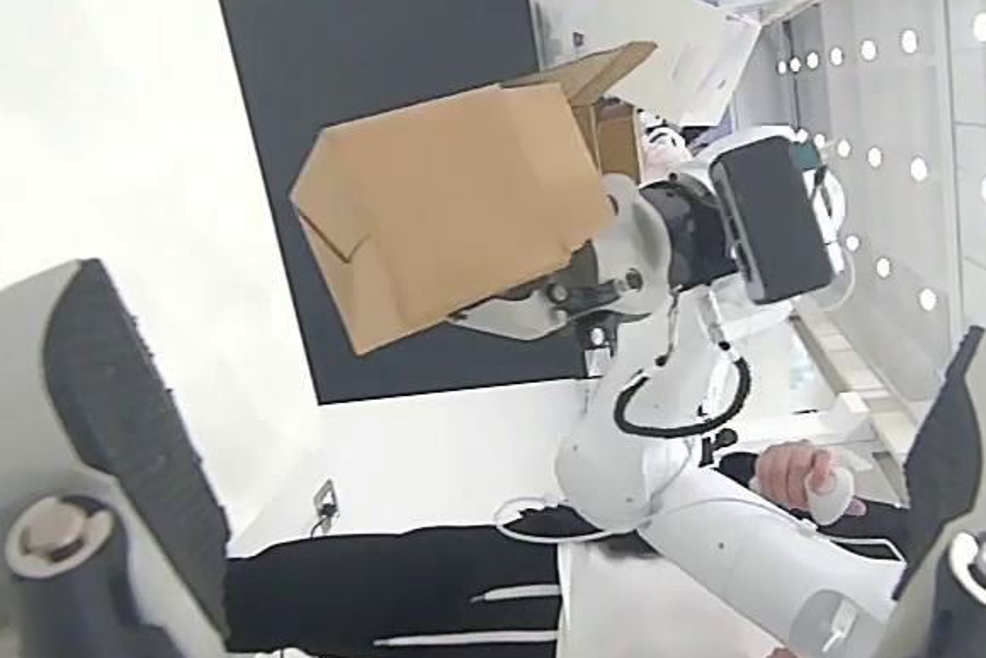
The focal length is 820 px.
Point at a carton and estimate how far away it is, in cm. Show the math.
Position in the image: (439, 206)
Endpoints: (458, 94), (535, 277)
Apparent size = √((535 - 458)² + (277 - 94)²) = 199 px
Actual size ≈ 8.3 cm
Depth = focal length · actual size / apparent size = 820 · 8.3 / 199 = 34.2 cm
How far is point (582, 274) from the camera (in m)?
0.39
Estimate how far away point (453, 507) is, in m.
3.48
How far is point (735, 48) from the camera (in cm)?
143.4
